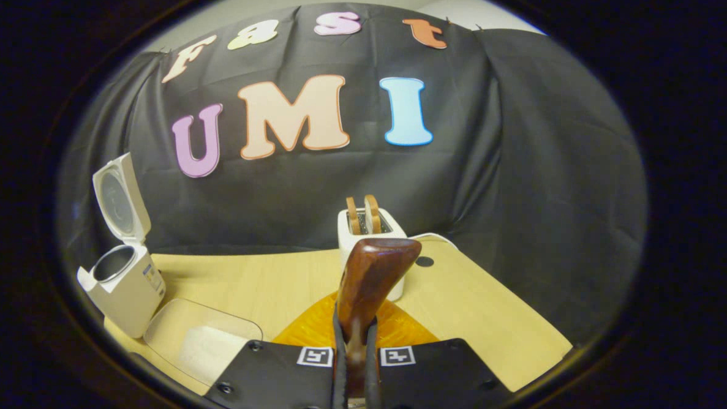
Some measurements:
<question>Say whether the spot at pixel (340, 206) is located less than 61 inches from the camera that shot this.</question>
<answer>yes</answer>
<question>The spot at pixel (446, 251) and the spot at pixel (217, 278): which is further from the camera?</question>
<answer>the spot at pixel (446, 251)</answer>
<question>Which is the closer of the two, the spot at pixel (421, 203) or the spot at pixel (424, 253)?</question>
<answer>the spot at pixel (424, 253)</answer>
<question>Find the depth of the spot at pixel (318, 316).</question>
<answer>3.7 inches</answer>
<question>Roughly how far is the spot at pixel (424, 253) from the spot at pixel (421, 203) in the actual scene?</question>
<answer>8.5 inches</answer>
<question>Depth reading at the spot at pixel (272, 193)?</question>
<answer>24.0 inches</answer>
